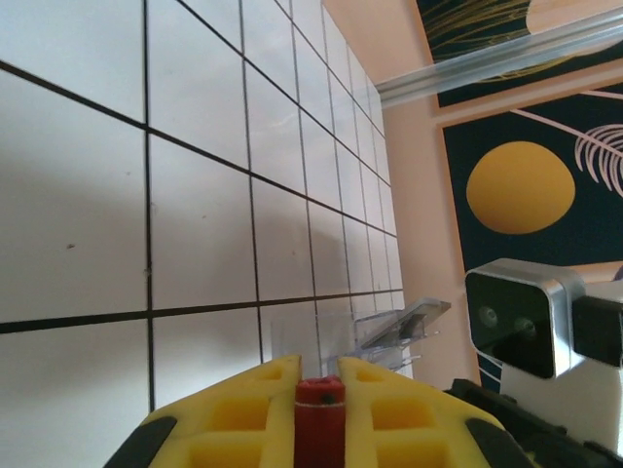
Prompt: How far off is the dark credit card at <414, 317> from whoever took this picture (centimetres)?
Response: About 27.8 centimetres

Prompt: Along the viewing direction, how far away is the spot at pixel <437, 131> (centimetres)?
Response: About 79.5 centimetres

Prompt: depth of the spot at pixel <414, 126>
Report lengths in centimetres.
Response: About 81.5 centimetres

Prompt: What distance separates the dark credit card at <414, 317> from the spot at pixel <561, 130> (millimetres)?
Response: About 632 millimetres

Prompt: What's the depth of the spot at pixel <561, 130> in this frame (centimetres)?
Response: About 70.5 centimetres

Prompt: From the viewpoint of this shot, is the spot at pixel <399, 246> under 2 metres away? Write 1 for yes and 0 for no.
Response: 1

